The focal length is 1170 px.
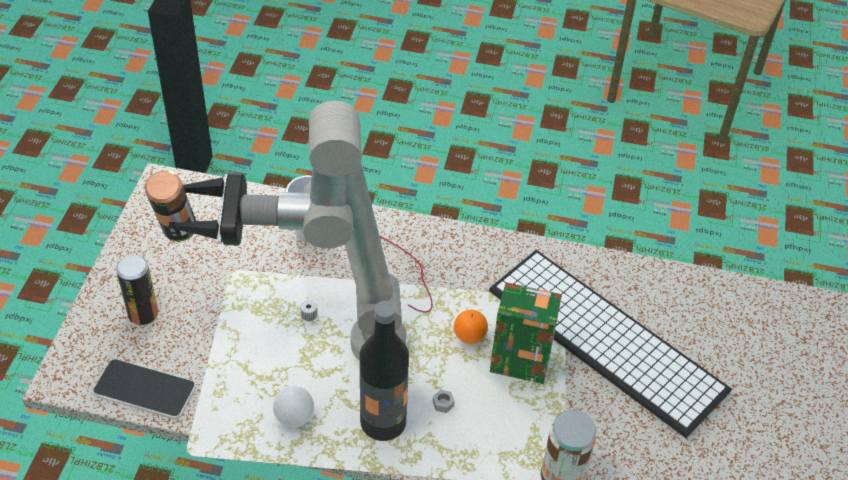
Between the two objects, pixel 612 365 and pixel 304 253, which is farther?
pixel 304 253

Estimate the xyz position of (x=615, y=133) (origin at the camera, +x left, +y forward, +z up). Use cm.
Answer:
(-61.1, 374.0, 34.0)

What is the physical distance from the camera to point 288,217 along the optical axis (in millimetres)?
1700

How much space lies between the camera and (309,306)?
2.054 meters

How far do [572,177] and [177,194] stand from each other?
2104 mm

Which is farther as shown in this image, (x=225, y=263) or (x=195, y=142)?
(x=195, y=142)

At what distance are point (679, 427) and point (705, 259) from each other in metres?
1.556

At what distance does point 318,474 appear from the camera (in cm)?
289.8

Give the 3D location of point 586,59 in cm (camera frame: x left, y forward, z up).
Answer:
(-55.1, 397.5, 61.2)

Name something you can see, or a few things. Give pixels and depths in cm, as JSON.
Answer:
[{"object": "gear", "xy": [308, 310], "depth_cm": 204.0}, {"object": "keyboard", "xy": [622, 348], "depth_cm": 201.8}]

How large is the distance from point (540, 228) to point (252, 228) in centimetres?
143.0

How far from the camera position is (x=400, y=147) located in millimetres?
3665

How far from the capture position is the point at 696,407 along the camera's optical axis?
1944 mm

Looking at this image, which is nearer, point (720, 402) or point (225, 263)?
point (720, 402)

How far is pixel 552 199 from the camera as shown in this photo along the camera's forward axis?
354.0cm

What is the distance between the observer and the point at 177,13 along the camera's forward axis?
3.090 m

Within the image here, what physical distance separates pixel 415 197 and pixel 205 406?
1.678 meters

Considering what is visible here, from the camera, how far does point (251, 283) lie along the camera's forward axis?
2.106 m
